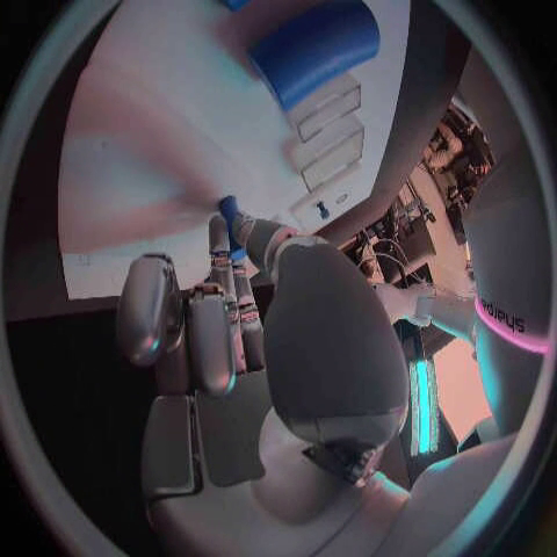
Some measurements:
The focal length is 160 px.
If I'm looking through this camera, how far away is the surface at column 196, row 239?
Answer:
Estimated at 16.6 cm.
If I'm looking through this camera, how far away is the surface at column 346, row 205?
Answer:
Estimated at 28.1 cm.
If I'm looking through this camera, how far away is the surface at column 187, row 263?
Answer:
Estimated at 19.9 cm.
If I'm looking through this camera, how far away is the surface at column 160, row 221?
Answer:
Estimated at 11.5 cm.
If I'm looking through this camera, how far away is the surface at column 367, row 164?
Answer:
Estimated at 18.1 cm.
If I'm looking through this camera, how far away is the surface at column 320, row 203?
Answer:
Estimated at 21.2 cm.
